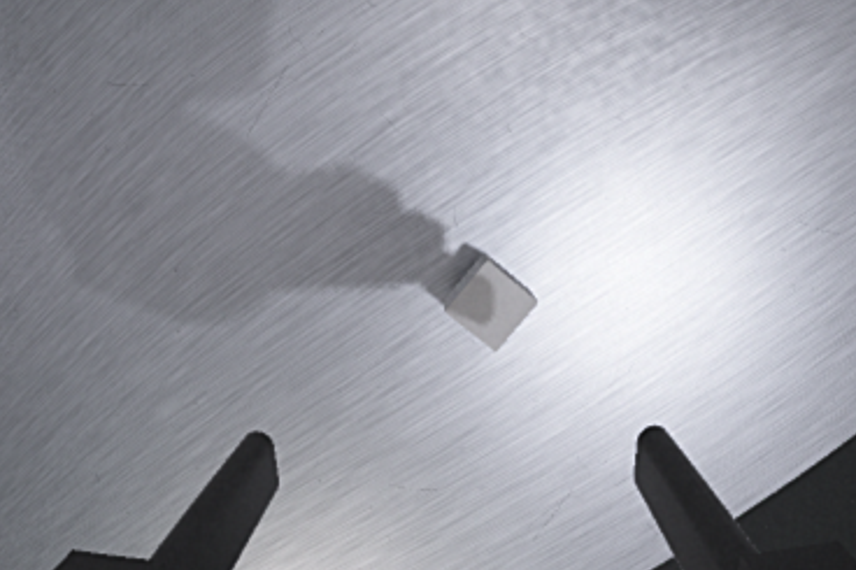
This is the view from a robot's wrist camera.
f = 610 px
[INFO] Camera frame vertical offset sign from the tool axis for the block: Up.
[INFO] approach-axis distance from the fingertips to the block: 11cm.
